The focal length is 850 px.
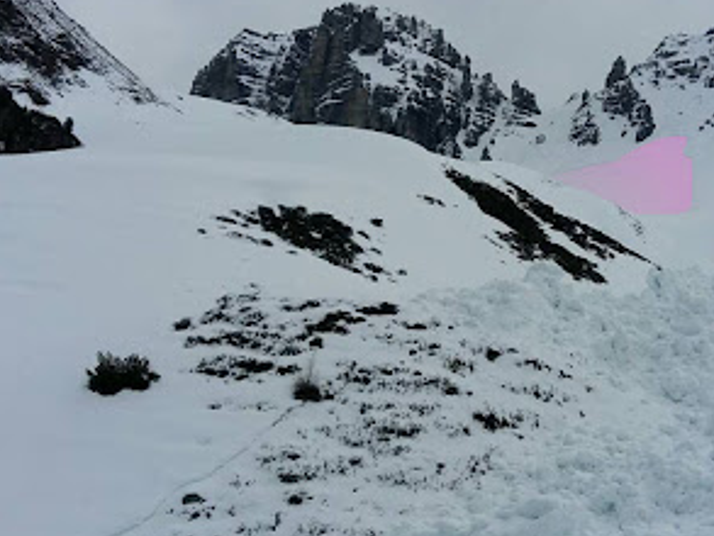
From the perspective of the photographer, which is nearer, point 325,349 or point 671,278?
point 325,349

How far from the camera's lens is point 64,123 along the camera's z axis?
60473 mm

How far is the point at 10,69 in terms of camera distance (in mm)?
70366

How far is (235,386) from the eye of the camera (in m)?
15.0

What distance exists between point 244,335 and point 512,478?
21.9 feet

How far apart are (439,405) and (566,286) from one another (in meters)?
6.75

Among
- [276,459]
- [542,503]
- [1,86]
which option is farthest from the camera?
[1,86]

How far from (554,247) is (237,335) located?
23.6 meters

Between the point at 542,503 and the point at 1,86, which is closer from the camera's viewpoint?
the point at 542,503

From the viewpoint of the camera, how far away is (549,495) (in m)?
11.0

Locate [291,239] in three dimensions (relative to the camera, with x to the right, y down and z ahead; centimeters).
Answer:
(-184, -79, 2502)

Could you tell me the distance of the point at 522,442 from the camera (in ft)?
44.9

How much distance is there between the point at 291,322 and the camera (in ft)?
58.4

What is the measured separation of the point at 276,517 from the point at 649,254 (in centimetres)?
4818

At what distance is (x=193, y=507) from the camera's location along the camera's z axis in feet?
38.7

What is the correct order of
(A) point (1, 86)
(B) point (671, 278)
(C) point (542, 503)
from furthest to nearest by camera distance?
(A) point (1, 86), (B) point (671, 278), (C) point (542, 503)

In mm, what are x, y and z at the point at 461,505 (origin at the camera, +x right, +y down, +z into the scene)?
(1473, 3322, 11718)

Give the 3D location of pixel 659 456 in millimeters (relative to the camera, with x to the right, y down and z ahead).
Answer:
(4643, 2910, 12616)

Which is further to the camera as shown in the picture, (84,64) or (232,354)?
(84,64)

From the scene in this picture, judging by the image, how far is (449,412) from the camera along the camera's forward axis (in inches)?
570

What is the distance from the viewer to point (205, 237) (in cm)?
2272

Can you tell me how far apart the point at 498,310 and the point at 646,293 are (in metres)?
4.35

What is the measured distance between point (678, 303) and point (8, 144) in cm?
4432
